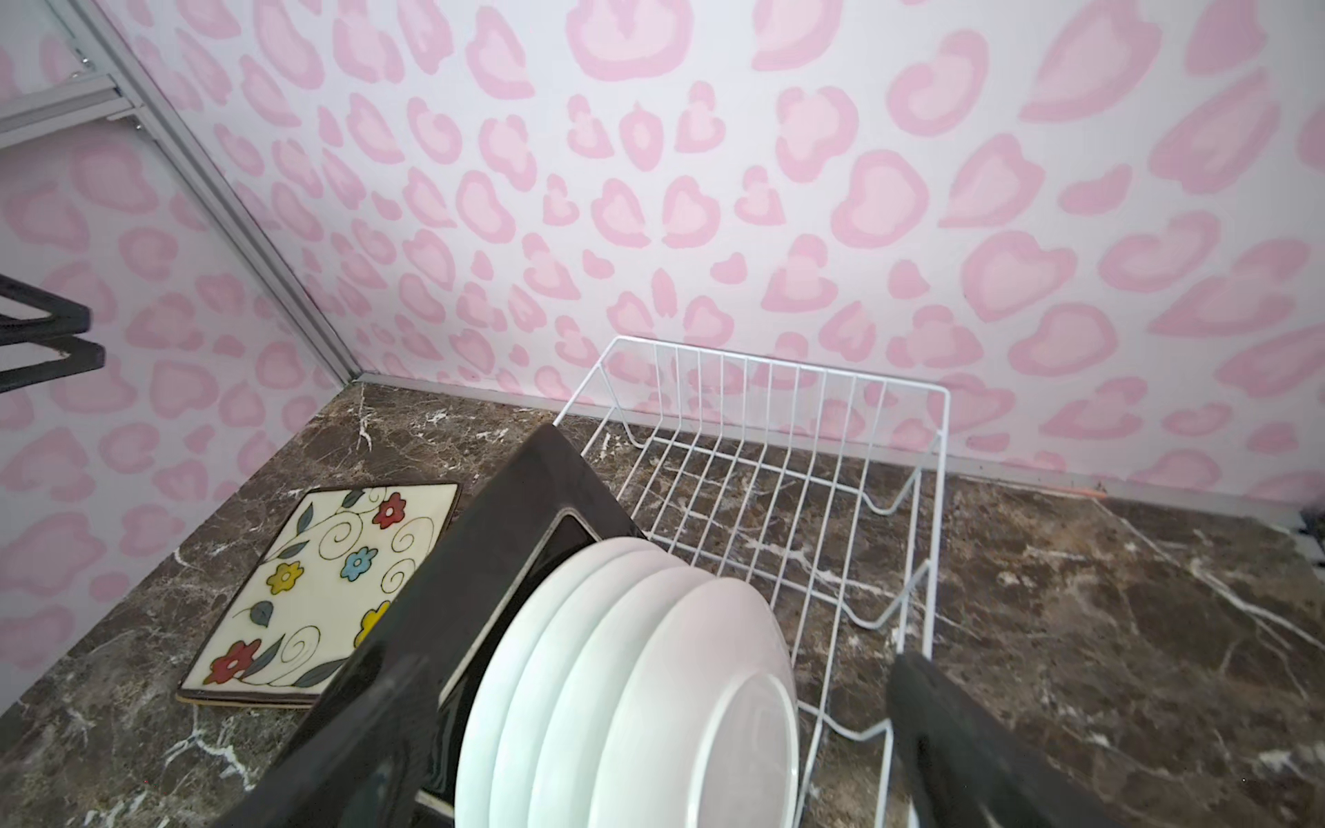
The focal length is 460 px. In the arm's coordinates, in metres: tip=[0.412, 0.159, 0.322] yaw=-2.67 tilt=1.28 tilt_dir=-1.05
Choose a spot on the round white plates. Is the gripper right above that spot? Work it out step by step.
Round white plates: at (646, 682)
Where the gripper would land: below the picture
Gap right in the picture ≈ -0.029 m
Gap up in the picture ≈ 0.045 m
Picture right, in the arm's axes = (cos(yaw), sin(yaw)) = (cos(-2.67), sin(-2.67)) = (-0.891, -0.454)
Picture up, in the arm's axes = (-sin(yaw), cos(yaw)) = (0.454, -0.891)
Move = gap right × picture right + gap up × picture up = -0.029 × (-0.891, -0.454) + 0.045 × (0.454, -0.891) = (0.046, -0.027) m
Target = tip + move = (0.412, 0.159) + (0.046, -0.027) = (0.458, 0.132) m
Length of the move = √(0.046² + (-0.027)²) = 0.053 m
Lined up (within 0.02 m)? 0.053 ≥ 0.02, so no
